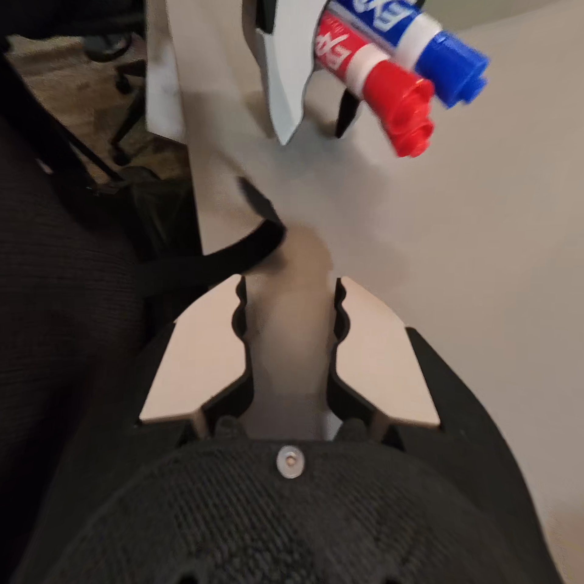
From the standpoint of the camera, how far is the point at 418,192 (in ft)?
0.568

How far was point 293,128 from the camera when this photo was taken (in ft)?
0.481

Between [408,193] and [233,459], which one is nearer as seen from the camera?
[233,459]

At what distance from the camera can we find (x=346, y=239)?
167 mm

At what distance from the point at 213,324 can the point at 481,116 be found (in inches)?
9.67

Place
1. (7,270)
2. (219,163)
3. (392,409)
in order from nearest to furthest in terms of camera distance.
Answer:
(392,409) < (7,270) < (219,163)

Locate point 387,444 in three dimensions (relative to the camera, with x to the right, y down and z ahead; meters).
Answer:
(0.025, 0.041, 0.065)

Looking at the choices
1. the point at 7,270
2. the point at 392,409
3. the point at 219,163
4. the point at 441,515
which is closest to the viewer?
the point at 441,515

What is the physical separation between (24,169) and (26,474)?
181mm

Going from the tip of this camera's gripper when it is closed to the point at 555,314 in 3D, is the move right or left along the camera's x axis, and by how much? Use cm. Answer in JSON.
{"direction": "right", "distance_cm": 16.0}

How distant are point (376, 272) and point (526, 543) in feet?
0.430

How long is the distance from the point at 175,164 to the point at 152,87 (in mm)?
413

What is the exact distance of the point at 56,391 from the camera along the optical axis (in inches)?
5.67

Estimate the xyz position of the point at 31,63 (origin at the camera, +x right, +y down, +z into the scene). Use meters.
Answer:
(-1.291, -1.131, 1.214)

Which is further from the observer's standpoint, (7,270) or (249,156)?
(249,156)

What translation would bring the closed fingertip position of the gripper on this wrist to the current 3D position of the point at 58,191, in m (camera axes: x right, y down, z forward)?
(-0.179, -0.070, 0.043)

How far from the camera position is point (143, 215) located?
0.797 feet

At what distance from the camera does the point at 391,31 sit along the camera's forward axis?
4.09 inches

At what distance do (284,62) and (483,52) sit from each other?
20.0 cm

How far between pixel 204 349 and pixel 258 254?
96 millimetres

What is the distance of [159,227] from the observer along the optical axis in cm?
24.1

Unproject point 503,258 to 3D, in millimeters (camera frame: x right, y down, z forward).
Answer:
(137, -22, 158)

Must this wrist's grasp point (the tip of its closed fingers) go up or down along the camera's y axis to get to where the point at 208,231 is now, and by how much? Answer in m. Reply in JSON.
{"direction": "up", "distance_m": 0.036}

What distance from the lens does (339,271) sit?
0.531 ft

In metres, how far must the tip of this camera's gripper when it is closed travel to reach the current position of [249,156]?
0.109

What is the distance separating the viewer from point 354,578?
0.037m
